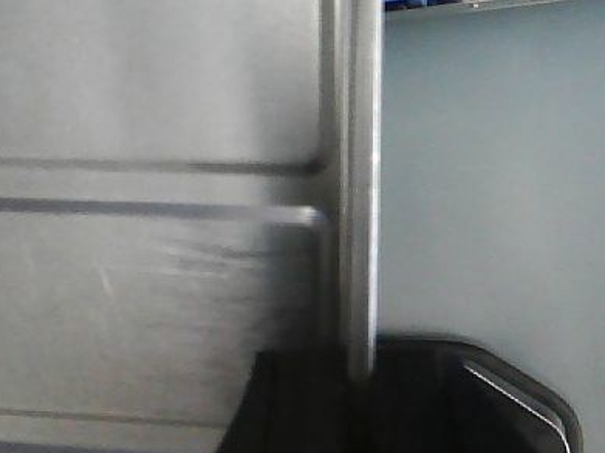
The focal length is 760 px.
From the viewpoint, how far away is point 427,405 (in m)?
0.100

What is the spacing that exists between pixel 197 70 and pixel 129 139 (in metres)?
0.018

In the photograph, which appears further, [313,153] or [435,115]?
[435,115]

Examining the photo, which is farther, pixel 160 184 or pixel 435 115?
pixel 435 115

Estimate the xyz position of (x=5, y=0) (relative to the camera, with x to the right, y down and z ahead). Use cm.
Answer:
(-5.1, -3.9, 13.4)

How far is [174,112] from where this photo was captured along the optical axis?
0.133 m

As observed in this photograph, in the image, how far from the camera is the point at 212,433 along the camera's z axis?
0.478ft

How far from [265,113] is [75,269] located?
0.046 meters

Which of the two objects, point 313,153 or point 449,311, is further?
point 449,311

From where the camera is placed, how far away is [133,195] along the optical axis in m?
0.138

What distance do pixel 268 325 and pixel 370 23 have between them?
5.6 centimetres

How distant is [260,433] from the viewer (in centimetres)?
9.6

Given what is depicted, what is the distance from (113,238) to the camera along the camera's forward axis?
0.461 feet

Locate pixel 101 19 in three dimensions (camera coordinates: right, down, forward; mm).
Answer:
(-34, -35, 132)

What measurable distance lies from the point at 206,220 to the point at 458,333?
3.199ft

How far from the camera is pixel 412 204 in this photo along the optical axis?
112.6 centimetres

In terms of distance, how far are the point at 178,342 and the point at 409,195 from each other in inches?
39.42

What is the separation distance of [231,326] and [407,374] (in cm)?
4.4

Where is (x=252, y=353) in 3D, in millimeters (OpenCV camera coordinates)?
(-9, 23, 141)

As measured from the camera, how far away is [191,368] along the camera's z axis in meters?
0.144

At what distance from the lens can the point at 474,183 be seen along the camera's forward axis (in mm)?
1009
